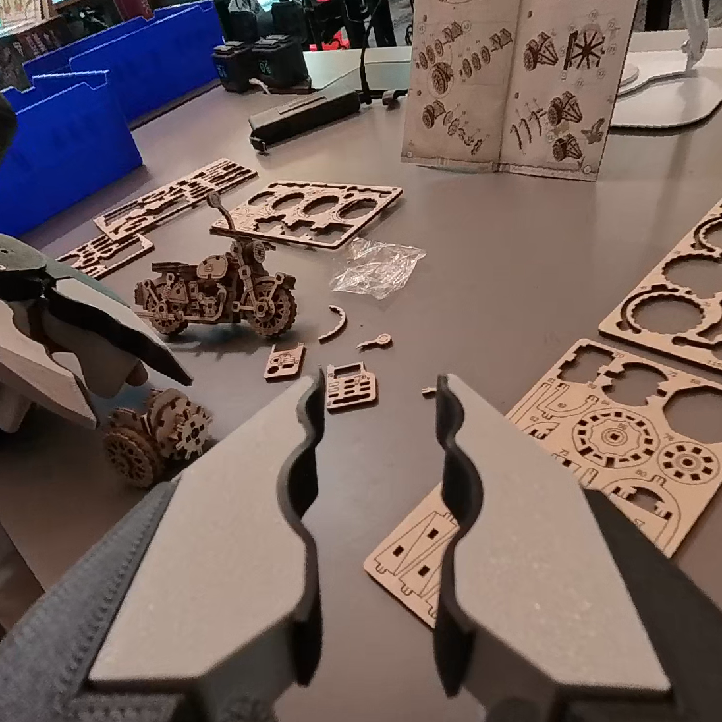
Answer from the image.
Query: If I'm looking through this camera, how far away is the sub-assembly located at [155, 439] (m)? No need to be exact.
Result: 0.27 m
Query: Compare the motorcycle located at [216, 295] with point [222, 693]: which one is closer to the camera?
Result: Point [222, 693]
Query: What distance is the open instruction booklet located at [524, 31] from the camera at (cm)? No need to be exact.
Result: 42 cm
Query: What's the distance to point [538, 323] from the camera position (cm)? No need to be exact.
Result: 30 cm
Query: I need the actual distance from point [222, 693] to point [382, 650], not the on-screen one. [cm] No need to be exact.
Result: 14 cm
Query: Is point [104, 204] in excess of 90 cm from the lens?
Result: No
